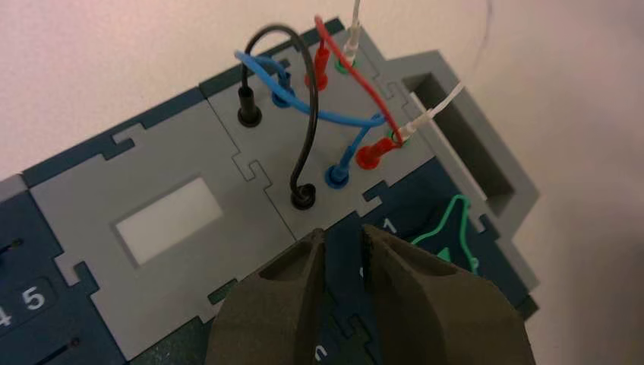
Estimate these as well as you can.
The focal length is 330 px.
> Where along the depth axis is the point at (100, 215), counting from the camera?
about 0.165 m
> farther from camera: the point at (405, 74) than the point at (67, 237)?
yes
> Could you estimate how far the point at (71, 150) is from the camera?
about 0.169 m
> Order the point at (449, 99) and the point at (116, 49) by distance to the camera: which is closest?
the point at (449, 99)
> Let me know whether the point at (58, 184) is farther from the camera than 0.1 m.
yes
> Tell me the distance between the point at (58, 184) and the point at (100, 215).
about 0.026 m
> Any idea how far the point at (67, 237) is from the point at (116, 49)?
about 0.180 m
